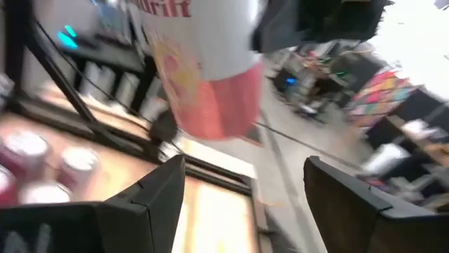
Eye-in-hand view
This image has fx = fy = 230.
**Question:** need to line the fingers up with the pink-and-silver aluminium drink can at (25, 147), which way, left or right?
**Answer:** left

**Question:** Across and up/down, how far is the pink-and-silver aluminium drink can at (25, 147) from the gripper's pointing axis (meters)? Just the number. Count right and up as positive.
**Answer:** [-0.337, -0.102]

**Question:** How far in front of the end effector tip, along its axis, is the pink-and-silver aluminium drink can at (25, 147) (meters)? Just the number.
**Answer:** 0.230

